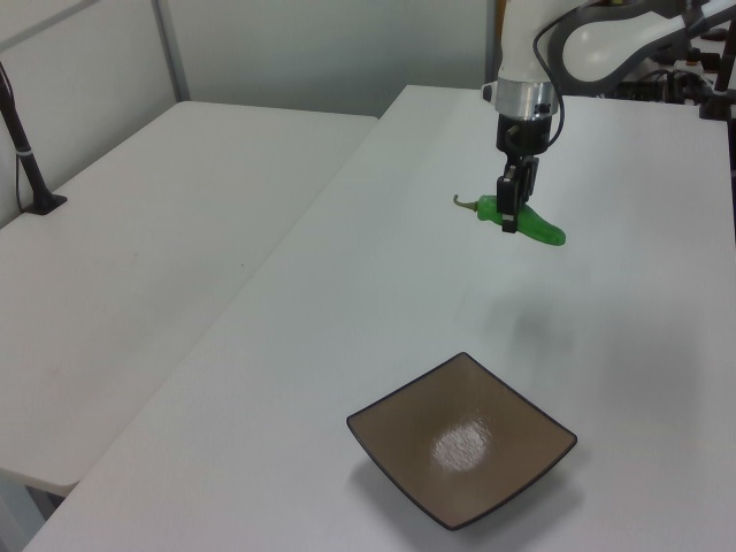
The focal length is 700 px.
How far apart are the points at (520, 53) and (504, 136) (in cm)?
11.8
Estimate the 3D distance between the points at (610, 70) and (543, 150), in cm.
19.0
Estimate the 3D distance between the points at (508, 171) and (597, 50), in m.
0.230
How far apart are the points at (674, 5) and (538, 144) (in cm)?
25.7
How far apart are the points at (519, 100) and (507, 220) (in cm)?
18.3
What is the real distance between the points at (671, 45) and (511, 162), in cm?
26.7
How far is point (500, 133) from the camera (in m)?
1.005
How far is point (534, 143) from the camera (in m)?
0.987
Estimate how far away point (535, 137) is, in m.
0.984
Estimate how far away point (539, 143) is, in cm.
99.0
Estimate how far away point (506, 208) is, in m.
1.027
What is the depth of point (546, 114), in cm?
96.7
